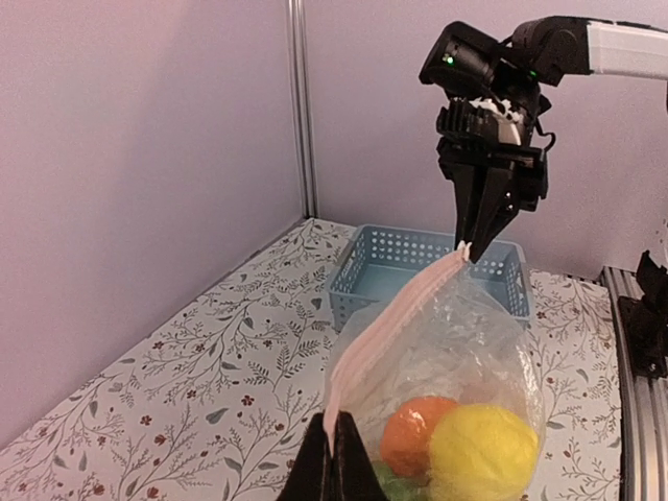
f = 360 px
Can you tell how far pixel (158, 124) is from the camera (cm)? ~49.1 cm
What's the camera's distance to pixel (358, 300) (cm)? ~47.3 cm
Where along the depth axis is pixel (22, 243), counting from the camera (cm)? ~33.7 cm
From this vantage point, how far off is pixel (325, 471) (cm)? ~7.0 cm
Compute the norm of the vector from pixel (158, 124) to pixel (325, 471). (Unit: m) ~0.555 m
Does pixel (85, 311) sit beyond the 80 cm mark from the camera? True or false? false
